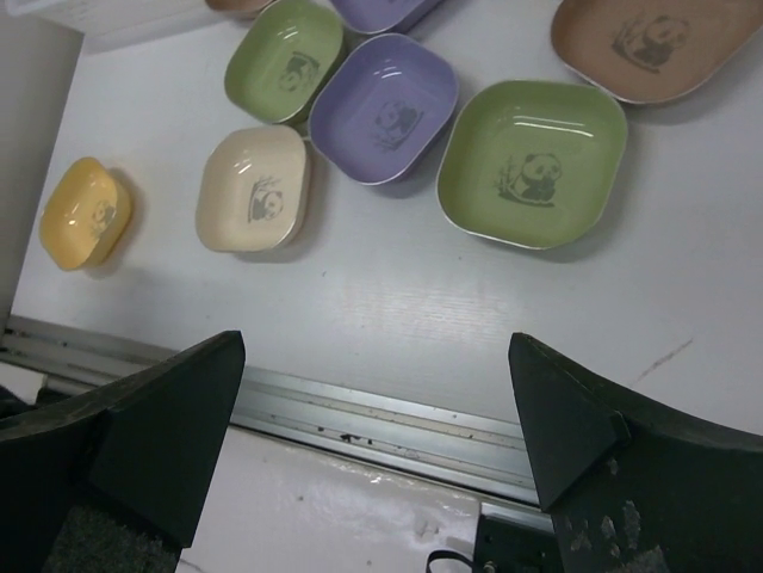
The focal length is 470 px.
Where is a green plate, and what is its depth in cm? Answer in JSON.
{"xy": [537, 148], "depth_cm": 41.8}
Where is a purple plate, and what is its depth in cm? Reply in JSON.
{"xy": [390, 98], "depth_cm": 49.2}
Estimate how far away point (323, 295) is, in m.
0.484
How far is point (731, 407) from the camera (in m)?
0.329
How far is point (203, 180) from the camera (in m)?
0.542
